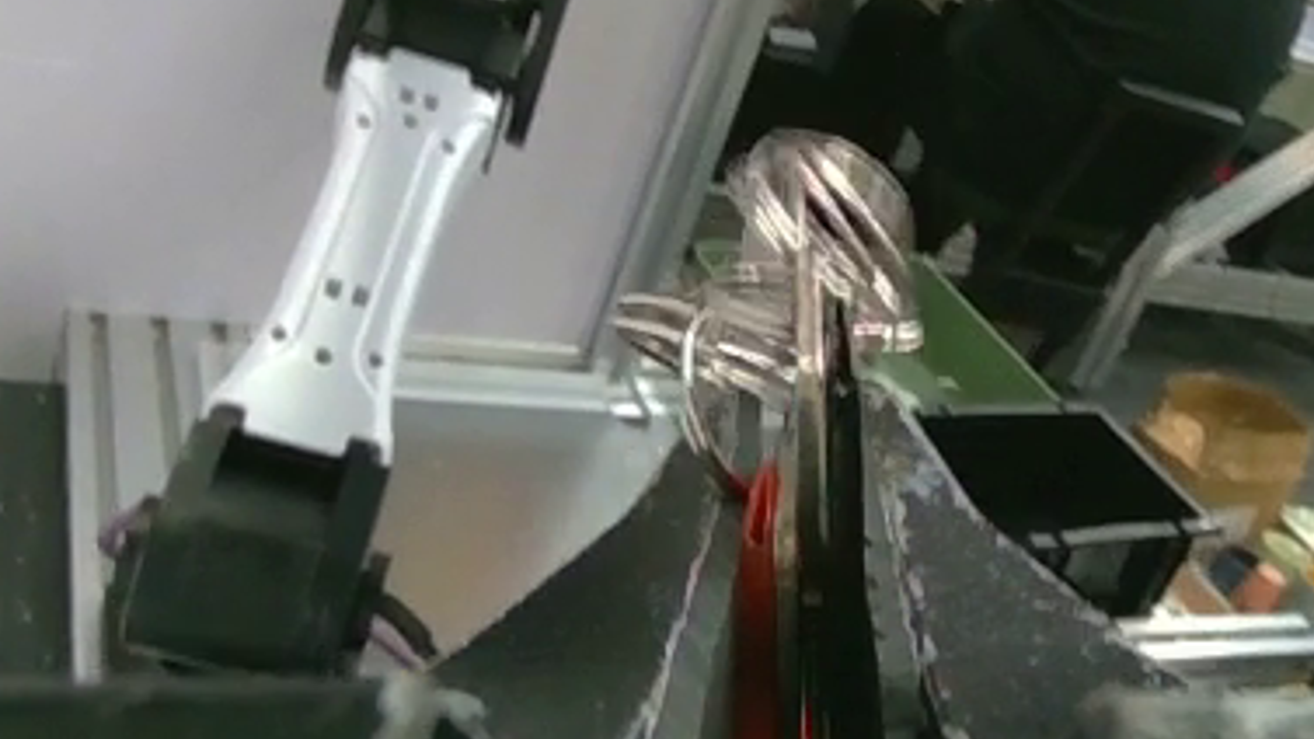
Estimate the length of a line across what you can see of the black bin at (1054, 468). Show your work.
Real size ≈ 13.8 cm
Opposite edges: (983, 413), (1172, 578)
Size in pixels = sqrt((1172 - 983)^2 + (578 - 413)^2) = 251 px
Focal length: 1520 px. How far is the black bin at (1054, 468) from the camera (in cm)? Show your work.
Distance = focal length * real size / size in pixels = 1520 * 13.8 / 251 = 83.6 cm
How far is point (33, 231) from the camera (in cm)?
72.4
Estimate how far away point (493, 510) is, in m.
0.754
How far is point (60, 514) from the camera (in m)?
0.647
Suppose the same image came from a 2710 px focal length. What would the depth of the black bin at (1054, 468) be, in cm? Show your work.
Distance = focal length * real size / size in pixels = 2710 * 13.8 / 251 = 149.0 cm
